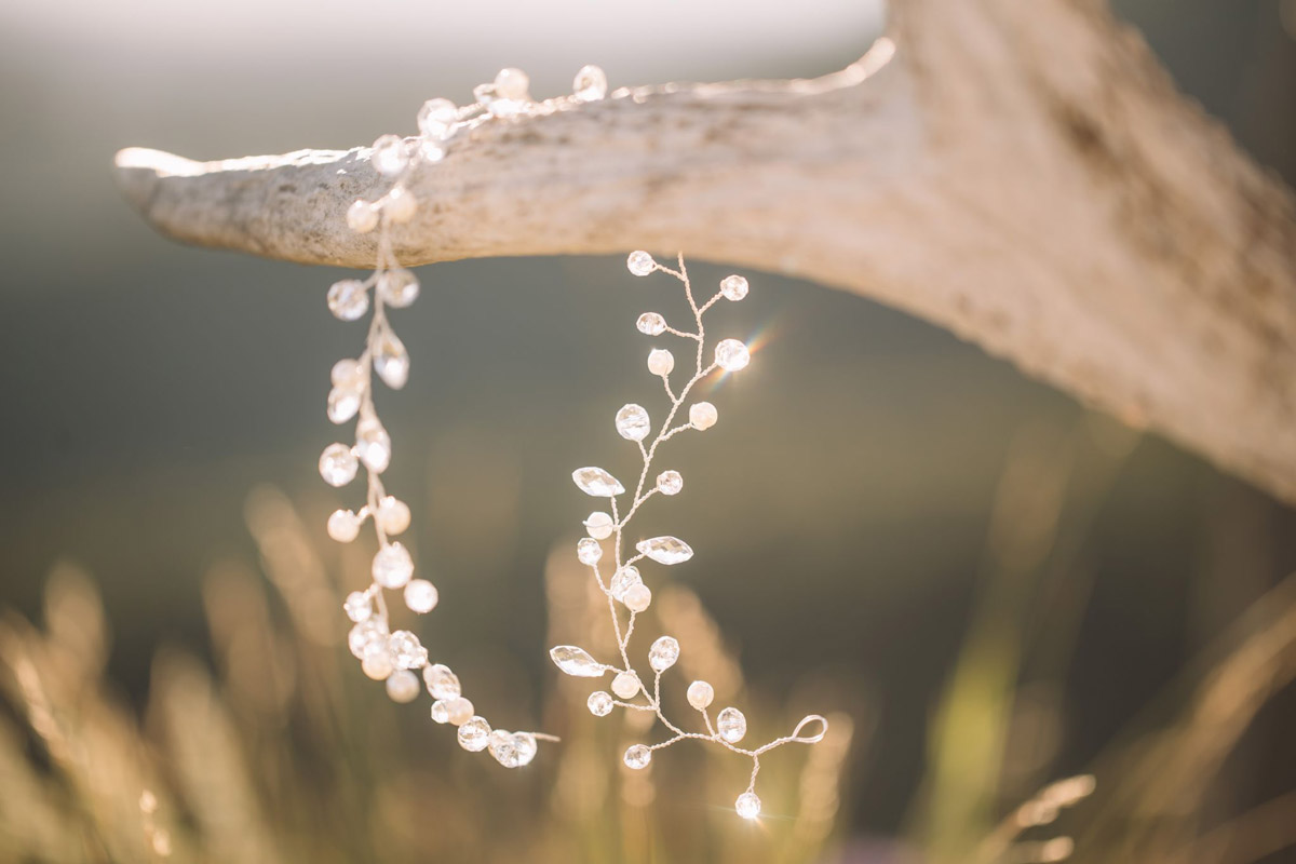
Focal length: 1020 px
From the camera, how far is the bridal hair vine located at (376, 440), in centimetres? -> 21cm
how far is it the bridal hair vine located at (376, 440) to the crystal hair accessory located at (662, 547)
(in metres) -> 0.07m
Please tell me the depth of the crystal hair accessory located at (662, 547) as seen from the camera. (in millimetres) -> 240mm
